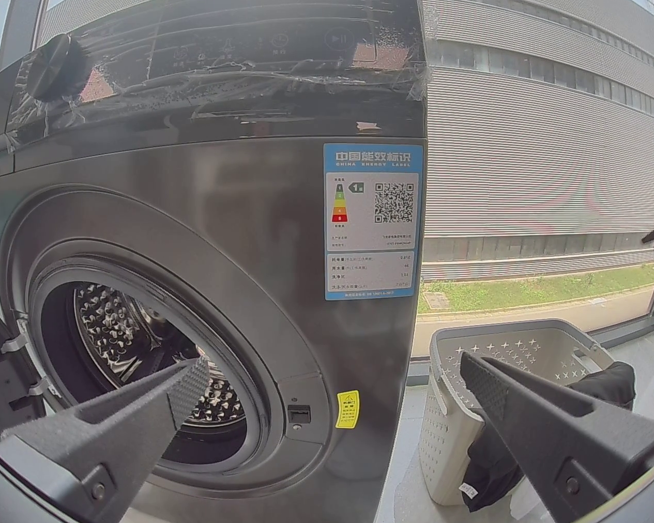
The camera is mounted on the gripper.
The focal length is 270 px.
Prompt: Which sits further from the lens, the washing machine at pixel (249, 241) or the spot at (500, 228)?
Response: The spot at (500, 228).

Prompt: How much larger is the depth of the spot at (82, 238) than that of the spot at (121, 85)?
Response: 1.8 inches.

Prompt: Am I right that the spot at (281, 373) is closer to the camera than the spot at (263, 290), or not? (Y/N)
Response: N.

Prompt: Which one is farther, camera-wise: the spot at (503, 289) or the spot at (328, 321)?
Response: The spot at (503, 289).

